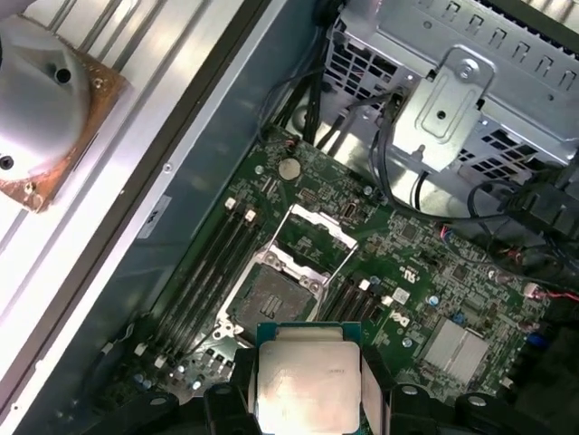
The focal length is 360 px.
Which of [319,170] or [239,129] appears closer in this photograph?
[239,129]

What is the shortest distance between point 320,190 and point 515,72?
17.0 cm

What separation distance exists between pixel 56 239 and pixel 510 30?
1.387ft

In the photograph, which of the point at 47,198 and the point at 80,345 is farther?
the point at 47,198

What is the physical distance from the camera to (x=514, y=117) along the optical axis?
250mm

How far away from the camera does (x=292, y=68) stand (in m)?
0.313

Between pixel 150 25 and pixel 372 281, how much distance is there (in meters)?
0.332

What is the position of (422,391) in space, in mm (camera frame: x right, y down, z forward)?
(40, 51, 107)

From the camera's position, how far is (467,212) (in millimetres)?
341

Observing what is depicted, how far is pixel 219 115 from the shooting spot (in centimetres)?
19.2

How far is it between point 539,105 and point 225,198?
0.829 ft

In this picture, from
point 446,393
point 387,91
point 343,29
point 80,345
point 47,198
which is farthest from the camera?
point 47,198

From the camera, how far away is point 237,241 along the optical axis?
32.0cm

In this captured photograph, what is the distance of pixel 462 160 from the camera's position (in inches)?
13.10

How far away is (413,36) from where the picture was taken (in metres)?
0.252

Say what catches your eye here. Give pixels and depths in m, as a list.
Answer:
- cpu cover (317, 239): 0.325 m
- green circuit board (425, 273): 0.324 m

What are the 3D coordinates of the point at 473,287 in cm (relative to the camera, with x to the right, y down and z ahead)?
(16.8, 6.0, 32.3)

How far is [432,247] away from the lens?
1.067 feet
